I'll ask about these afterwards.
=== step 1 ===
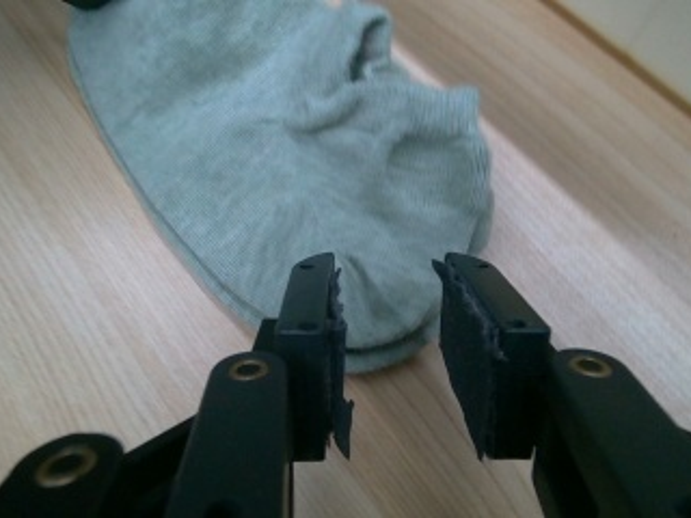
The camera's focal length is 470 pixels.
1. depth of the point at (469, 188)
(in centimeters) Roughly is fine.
~11cm
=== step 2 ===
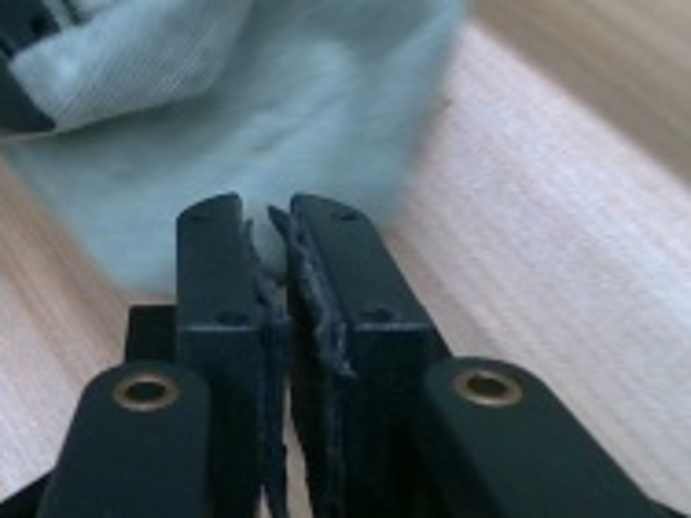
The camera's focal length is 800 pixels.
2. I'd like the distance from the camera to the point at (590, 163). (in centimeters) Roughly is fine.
~14cm
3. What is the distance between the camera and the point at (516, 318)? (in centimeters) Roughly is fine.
~13cm
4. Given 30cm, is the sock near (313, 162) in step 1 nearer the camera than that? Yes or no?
yes
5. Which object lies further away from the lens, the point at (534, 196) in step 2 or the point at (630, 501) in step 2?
the point at (534, 196) in step 2
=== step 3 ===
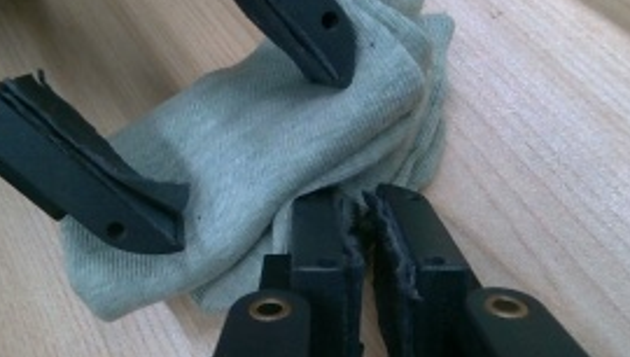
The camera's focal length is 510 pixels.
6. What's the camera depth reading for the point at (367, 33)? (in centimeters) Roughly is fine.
~9cm
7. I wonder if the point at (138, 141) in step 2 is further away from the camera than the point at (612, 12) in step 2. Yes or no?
no
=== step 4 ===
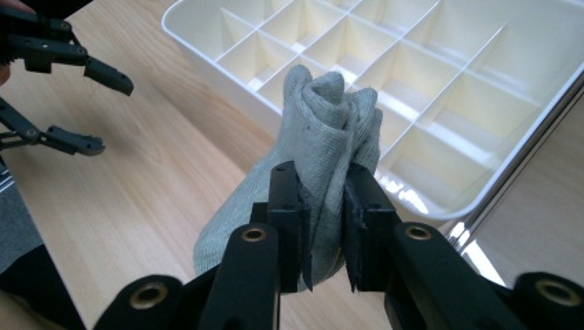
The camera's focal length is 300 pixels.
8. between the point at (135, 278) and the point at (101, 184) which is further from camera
the point at (101, 184)
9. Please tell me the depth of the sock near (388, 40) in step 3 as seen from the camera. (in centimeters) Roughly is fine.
~8cm
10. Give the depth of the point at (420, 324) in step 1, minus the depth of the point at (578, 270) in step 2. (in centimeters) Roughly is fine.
-2cm
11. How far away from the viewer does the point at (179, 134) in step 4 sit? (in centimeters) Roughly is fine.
~30cm
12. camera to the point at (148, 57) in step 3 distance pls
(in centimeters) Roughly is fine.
~15cm
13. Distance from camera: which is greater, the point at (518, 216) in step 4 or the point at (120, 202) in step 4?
the point at (120, 202) in step 4
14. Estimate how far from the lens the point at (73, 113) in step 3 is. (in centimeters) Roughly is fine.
~10cm
